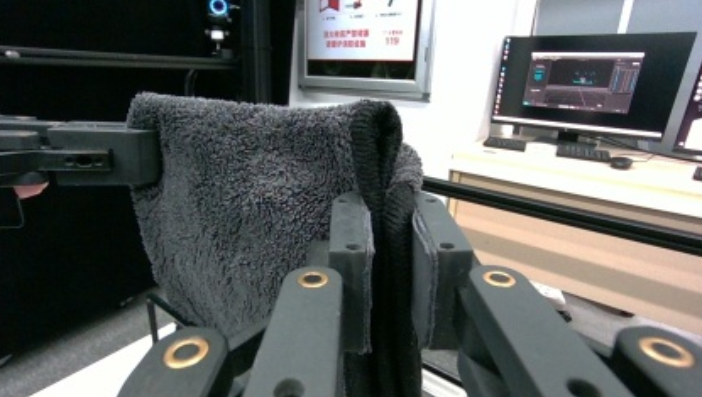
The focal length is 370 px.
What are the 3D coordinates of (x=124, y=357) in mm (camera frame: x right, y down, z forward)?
(-314, 220, 505)

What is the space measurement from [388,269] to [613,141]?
1730 mm

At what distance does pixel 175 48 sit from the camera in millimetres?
1259

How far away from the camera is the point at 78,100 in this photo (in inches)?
42.30

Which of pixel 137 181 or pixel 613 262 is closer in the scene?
pixel 137 181

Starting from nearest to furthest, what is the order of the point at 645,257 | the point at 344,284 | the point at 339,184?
1. the point at 344,284
2. the point at 339,184
3. the point at 645,257

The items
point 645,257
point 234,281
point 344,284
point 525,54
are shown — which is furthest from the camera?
point 525,54

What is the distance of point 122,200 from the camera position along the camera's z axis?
1.352 meters

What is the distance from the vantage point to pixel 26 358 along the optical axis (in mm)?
1243

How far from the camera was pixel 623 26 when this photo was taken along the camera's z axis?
4.719 ft

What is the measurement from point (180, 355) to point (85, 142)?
0.459 feet

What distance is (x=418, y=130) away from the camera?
4.642ft

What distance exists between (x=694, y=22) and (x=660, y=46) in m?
0.248

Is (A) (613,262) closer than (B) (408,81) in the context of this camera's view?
Yes

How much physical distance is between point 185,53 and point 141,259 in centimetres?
82.1

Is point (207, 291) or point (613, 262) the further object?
point (613, 262)

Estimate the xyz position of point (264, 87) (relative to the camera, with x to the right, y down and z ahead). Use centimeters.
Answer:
(-33.0, -42.8, 140.4)

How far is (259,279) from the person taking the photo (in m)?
0.143

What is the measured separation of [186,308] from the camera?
184 millimetres

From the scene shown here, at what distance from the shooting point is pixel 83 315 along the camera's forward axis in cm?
134.2

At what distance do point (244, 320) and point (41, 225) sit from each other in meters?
1.383

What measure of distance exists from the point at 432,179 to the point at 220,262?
984mm

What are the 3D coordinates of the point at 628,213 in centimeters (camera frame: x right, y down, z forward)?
(80.6, 4.4, 105.4)
